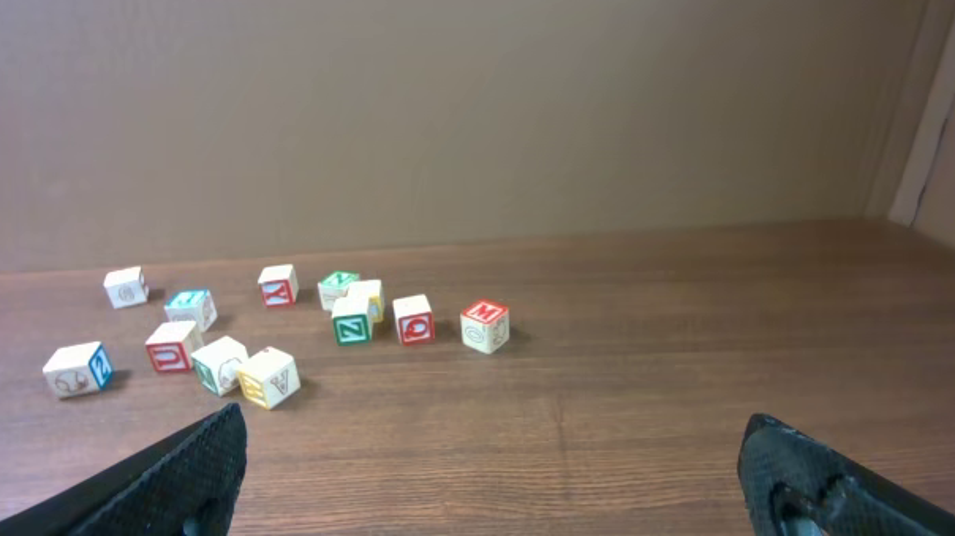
> I need to know whether the pale wooden cube at (78, 369) is less than 80 cm from the hand's fingertips.
a. No b. Yes
b
